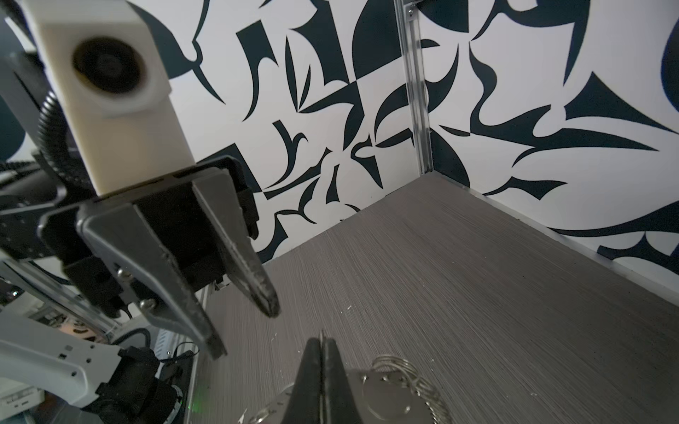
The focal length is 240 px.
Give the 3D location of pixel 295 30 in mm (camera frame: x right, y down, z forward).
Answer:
(-60, -366, 500)

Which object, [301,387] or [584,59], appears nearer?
[301,387]

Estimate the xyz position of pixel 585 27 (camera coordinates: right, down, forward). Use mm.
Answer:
(329, -221, 298)

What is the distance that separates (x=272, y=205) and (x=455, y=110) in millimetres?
509

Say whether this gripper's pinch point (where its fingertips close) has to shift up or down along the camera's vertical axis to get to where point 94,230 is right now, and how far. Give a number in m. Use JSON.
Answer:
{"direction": "up", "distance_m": 0.044}

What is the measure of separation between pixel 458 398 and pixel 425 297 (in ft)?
0.47

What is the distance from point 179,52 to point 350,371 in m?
0.59

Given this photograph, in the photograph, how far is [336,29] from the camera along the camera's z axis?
52.2cm

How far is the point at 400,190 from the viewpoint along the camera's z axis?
0.68m

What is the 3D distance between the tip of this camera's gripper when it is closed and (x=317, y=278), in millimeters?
466

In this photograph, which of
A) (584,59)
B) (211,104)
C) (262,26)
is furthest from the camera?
(211,104)

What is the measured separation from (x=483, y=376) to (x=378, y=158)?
0.53 metres

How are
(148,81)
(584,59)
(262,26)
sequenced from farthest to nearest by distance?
(262,26)
(584,59)
(148,81)

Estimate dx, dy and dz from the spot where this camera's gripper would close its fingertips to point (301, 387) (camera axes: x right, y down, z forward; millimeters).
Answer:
(-5, -5, -27)

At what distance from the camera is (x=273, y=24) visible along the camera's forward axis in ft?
1.59

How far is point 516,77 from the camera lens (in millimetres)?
397

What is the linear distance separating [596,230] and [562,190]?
73mm

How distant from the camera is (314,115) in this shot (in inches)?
23.24

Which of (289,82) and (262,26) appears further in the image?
(289,82)

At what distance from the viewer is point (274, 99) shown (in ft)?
1.80

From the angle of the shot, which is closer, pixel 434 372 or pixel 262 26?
pixel 434 372

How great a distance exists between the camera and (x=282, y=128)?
58.2cm

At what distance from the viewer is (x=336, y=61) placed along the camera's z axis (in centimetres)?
55.1

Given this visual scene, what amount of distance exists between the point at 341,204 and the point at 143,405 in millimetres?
585

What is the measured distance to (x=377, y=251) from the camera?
54.4 cm

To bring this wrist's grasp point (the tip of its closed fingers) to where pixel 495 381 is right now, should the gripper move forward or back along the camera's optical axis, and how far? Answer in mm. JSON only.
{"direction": "forward", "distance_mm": 212}

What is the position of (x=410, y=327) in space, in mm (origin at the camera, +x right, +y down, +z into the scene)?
(145, 176, 395)
